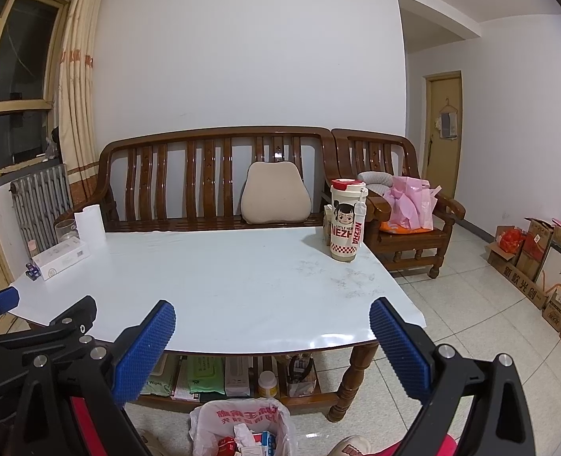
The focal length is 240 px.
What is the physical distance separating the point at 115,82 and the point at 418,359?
205.2 cm

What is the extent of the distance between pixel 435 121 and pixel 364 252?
3.202 meters

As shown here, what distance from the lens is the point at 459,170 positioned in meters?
2.288

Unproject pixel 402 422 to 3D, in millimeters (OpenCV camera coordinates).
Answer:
(424, 659, 548)

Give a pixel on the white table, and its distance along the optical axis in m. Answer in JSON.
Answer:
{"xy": [215, 281], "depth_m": 0.503}

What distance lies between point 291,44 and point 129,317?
179.1 cm

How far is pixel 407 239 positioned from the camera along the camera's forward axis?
3.885ft

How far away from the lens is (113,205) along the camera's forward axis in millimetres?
1468

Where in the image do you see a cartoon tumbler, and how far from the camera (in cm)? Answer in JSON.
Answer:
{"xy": [346, 221], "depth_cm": 53.5}

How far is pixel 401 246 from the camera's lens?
47.20 inches

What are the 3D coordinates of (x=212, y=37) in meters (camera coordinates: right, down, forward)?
(-0.462, -1.333, 1.261)

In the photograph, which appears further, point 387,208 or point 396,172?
point 396,172

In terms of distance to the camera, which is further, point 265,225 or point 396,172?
point 396,172

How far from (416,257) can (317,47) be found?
156.2 centimetres

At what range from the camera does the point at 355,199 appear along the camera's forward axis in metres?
0.512

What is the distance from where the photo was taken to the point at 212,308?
16.68 inches

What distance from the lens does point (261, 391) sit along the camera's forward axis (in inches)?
21.08

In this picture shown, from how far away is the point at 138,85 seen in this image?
129.3 centimetres

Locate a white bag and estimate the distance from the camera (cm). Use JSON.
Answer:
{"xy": [210, 423], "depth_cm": 46.2}

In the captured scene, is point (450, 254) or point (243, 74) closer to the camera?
point (243, 74)
